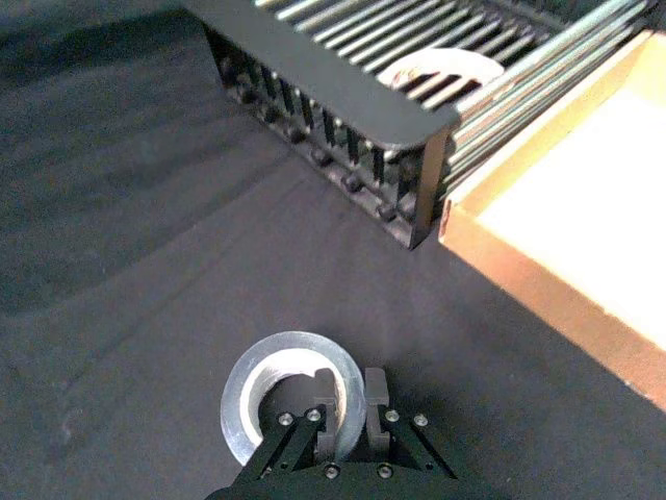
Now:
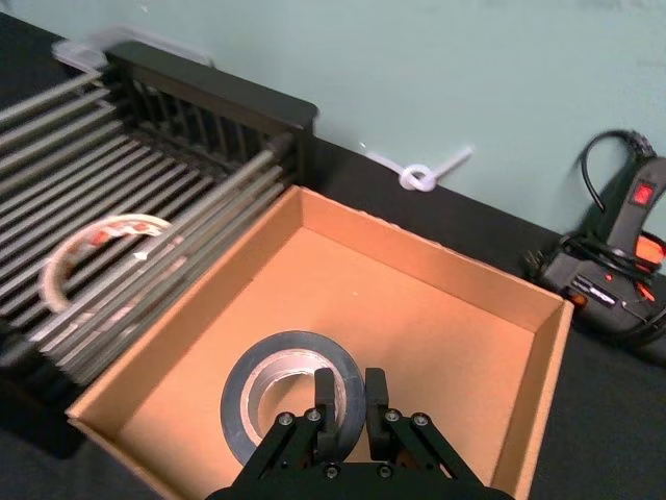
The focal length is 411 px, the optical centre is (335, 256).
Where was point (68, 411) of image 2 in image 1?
[446, 198]
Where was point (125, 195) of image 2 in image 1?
[424, 42]
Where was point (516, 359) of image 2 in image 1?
out of view
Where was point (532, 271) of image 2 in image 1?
out of view
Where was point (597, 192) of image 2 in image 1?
out of view
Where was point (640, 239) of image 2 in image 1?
out of view
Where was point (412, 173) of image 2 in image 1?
out of view
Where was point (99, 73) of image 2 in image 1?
out of view
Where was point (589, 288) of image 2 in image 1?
out of view
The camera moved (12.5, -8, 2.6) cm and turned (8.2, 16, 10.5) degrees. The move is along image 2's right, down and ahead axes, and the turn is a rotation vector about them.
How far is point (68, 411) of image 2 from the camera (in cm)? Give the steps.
Match in image 1: (446, 198)
Lens distortion: small
Corrected for the turn = (446, 198) rotated by (-8.2, -16, -10.5) degrees = (322, 250)
Shift in x = 322 − 68 = 254 px
Pixels from centre = 322 − 335 = -13 px
Depth = (focal length × move right − pixels from centre × move ahead) ÷ shift = (411 × 12.5 − (-13) × 2.6) ÷ 254 = (5137.5 − (-33.8)) ÷ 254 = 5171.3 ÷ 254 = 20.4 cm
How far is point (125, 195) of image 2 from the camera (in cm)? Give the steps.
Match in image 1: (424, 42)
Lens distortion: small
Corrected for the turn = (424, 42) rotated by (-8.2, -16, -10.5) degrees = (274, 112)
Shift in x = 274 − 125 = 149 px
Pixels from centre = 274 − 335 = -61 px
Depth = (focal length × move right − pixels from centre × move ahead) ÷ shift = (411 × 12.5 − (-61) × 2.6) ÷ 149 = (5137.5 − (-158.6)) ÷ 149 = 5296.1 ÷ 149 = 35.5 cm
